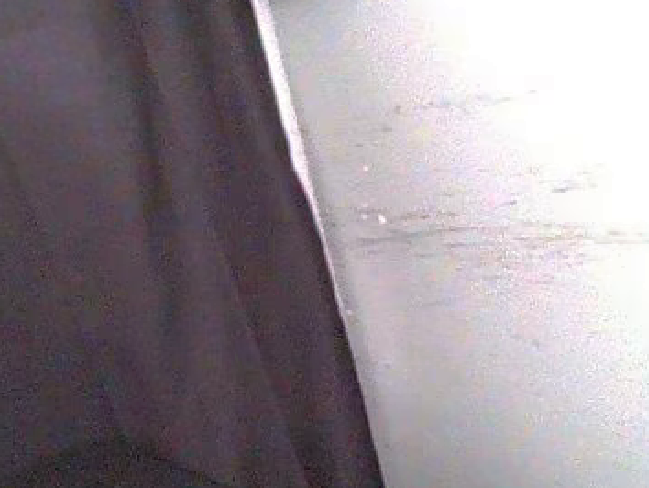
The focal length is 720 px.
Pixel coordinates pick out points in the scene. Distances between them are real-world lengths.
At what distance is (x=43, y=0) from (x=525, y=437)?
712 millimetres

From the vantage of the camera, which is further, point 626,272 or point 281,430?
point 281,430

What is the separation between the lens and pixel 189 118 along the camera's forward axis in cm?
86.1

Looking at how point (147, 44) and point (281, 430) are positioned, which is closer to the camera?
point (147, 44)

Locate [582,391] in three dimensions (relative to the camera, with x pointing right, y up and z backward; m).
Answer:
(0.248, -0.144, -0.730)

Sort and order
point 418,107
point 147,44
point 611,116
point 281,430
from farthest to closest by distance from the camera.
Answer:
point 281,430 → point 147,44 → point 418,107 → point 611,116

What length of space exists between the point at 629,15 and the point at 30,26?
59.4 centimetres

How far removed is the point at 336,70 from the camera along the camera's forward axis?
827mm

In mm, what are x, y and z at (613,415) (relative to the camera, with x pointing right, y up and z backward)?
(271, -164, -714)

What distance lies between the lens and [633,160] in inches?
25.04

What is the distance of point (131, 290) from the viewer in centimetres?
86.4

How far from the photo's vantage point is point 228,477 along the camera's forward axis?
36.23 inches

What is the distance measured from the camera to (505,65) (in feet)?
2.26

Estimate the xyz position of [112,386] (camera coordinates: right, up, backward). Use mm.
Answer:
(-263, -177, -869)

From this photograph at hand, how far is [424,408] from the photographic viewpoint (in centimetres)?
88.4

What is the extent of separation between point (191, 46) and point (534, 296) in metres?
0.47

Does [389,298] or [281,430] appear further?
[281,430]

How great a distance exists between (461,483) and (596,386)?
238mm

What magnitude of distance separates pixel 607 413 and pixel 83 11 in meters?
0.70

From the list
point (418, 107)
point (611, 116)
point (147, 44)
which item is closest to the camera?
point (611, 116)

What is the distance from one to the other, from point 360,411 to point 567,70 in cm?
48.2

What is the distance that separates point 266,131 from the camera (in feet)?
2.85

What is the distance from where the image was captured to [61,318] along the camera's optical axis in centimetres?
83.0
